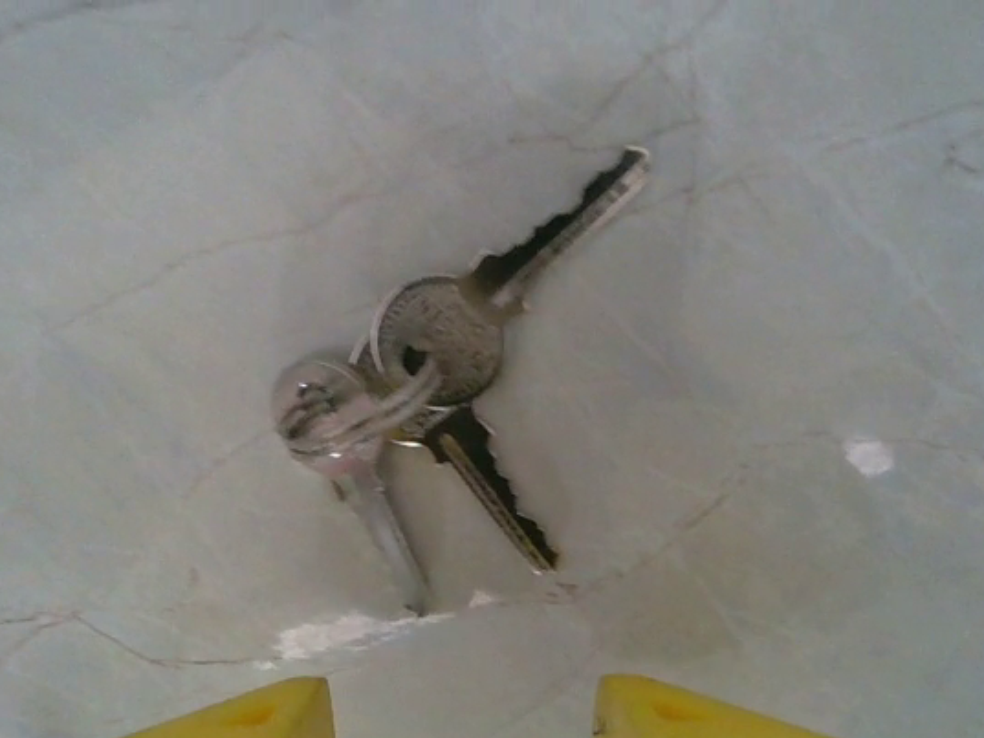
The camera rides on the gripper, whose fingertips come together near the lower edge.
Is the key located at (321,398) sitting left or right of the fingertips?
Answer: Left
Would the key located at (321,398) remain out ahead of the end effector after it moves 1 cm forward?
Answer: Yep
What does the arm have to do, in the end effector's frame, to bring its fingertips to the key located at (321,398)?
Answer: Left: 1.9 cm; up: 3.5 cm; forward: 2.0 cm
